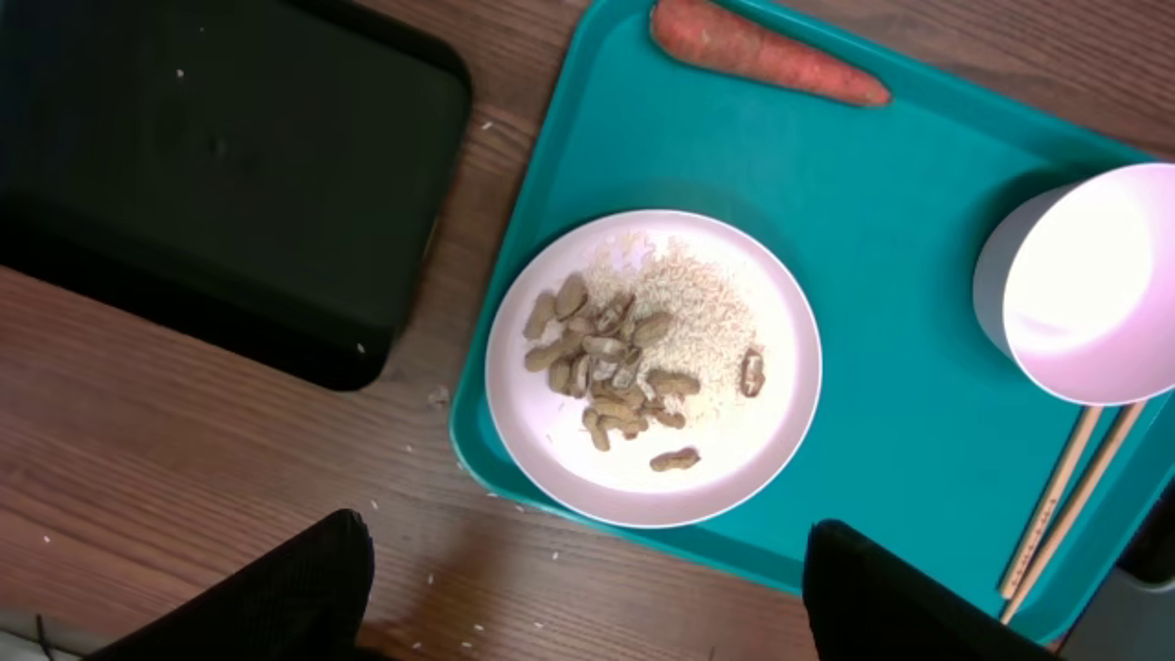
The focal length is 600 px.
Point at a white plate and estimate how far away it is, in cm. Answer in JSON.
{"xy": [601, 483], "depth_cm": 36.4}
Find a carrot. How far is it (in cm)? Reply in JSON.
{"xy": [704, 33], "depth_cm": 28.0}
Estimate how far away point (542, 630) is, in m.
0.402
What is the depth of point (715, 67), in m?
0.293
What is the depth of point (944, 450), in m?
0.361
